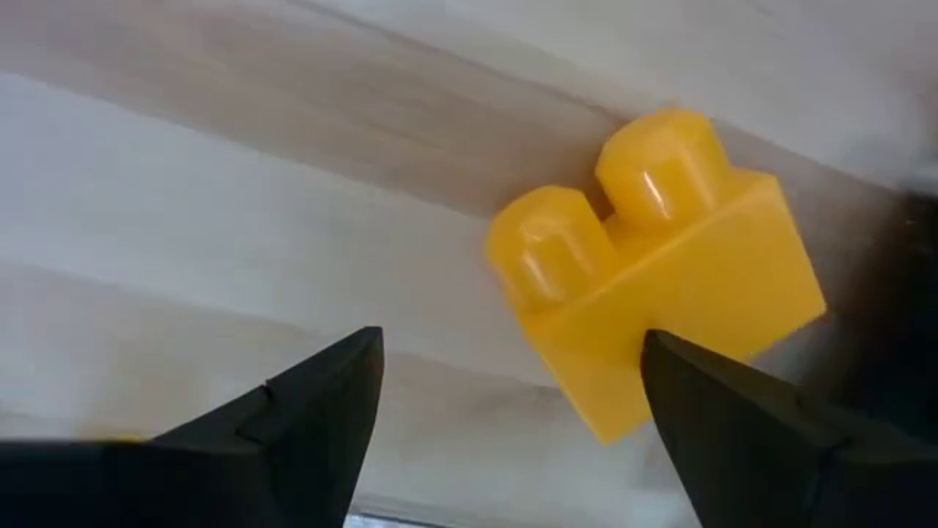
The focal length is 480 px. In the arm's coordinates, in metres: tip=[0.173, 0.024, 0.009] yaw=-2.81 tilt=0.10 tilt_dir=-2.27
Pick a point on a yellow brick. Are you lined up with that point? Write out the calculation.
Yellow brick: at (661, 272)
Spot straight below the gripper: (500, 304)
Offset right in the image ≈ 0.031 m
Offset up in the image ≈ 0.018 m
Image right, in the arm's axes = (cos(yaw), sin(yaw)) = (cos(-2.81), sin(-2.81)) = (-0.946, -0.326)
Image up, in the arm's axes = (-sin(yaw), cos(yaw)) = (0.326, -0.946)
Move = offset right * image right + offset up * image up = 0.031 * (-0.946, -0.326) + 0.018 * (0.326, -0.946) = (-0.023, -0.027) m
New position = tip + move = (0.173, 0.024) + (-0.023, -0.027) = (0.150, -0.003) m
Distance to move = sqrt((-0.023)^2 + (-0.027)^2) = 0.035 m
Lined up (within 0.02 m)? 0.035 >= 0.02, so no
